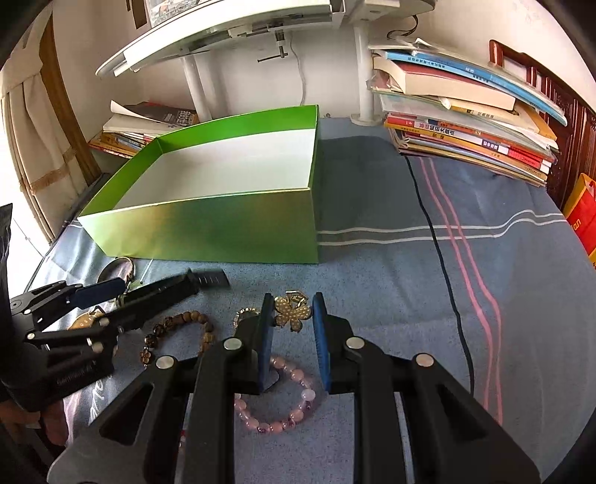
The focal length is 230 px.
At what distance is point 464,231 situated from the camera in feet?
0.59

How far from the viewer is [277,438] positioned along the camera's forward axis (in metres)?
0.10

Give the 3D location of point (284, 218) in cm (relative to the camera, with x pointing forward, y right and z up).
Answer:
(14.9, -0.7, 1.6)

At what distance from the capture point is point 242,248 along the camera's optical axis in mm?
178

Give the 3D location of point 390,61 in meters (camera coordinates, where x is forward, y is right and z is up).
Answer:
(0.202, 0.120, 0.228)

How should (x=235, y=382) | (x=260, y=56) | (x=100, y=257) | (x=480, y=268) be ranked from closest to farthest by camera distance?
(x=235, y=382)
(x=480, y=268)
(x=100, y=257)
(x=260, y=56)

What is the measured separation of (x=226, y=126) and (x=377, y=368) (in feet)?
1.11

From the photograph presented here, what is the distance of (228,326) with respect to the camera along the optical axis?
157mm

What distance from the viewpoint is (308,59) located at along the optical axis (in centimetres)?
36.3

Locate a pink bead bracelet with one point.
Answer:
(275, 424)

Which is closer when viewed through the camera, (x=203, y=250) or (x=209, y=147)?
(x=203, y=250)

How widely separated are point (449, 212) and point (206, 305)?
0.25 metres

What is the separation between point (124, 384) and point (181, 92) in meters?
0.59

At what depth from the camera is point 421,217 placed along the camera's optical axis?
0.20 meters

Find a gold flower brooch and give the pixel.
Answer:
[292,312]

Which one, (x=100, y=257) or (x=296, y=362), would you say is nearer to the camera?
(x=296, y=362)

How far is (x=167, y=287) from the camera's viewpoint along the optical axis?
6.23 inches

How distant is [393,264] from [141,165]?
0.36 meters

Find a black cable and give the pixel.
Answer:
[443, 260]

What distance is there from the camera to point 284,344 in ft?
0.47
